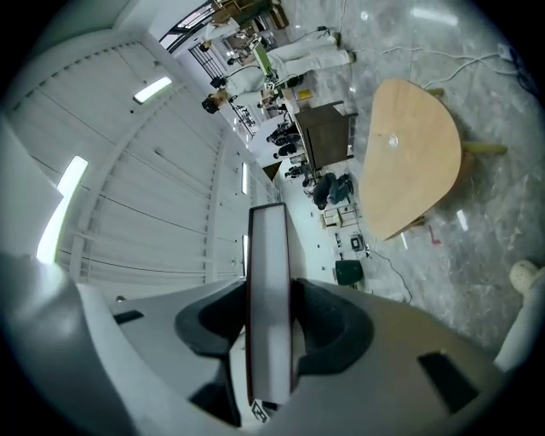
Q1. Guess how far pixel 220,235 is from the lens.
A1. ~8.3 feet

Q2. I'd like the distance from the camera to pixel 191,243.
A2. ~6.1 feet

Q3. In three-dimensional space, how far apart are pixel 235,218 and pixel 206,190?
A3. ~3.4 feet

